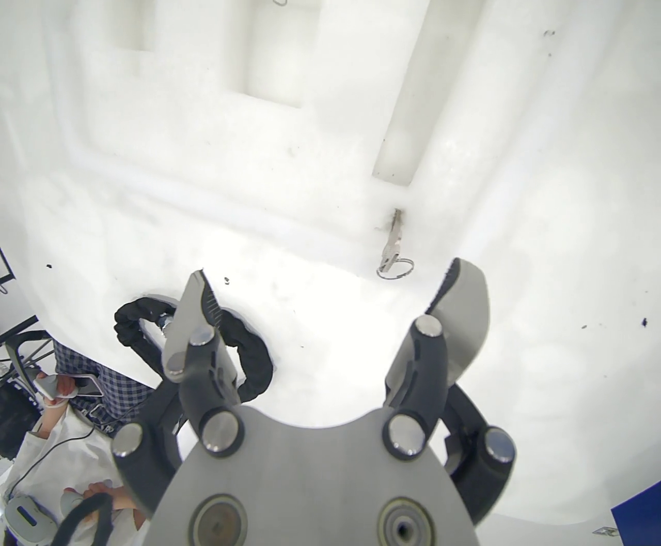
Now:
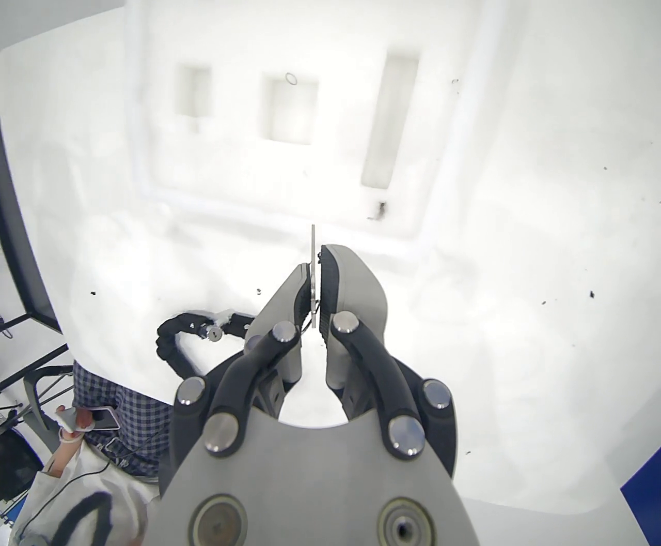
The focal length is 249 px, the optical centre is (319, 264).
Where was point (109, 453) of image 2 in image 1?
[93, 419]
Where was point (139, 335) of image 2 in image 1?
[103, 315]
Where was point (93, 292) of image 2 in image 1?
[49, 265]
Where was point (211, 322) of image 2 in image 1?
[172, 312]
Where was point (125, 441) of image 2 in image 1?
[109, 409]
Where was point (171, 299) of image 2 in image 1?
[129, 280]
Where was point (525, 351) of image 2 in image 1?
[548, 377]
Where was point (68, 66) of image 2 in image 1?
out of view
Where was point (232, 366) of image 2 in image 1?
on the gripper
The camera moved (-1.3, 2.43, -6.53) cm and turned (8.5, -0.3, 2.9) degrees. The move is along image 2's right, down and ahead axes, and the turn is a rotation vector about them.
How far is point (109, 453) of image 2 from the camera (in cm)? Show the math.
Same point in image 1: (93, 419)
Lens distortion: too large to triangulate
Depth ≈ 64.3 cm
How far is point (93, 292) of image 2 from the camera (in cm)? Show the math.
Same point in image 1: (49, 265)
Lens distortion: too large to triangulate
Depth ≈ 41.3 cm
